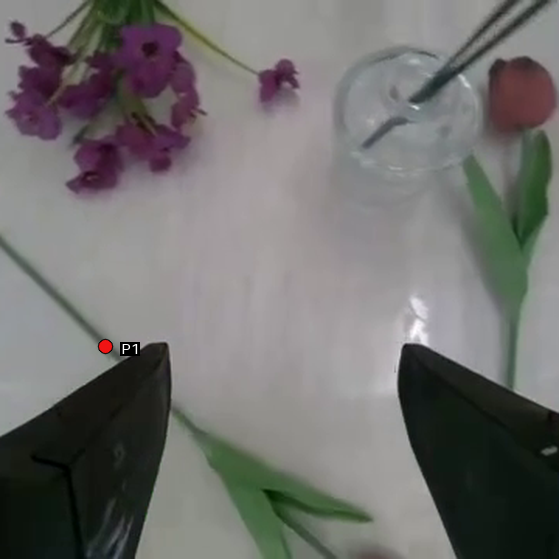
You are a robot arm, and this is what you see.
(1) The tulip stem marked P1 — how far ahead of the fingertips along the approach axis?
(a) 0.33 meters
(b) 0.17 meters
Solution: (b) 0.17 meters
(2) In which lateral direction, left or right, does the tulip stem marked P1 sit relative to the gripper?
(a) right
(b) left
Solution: (b) left
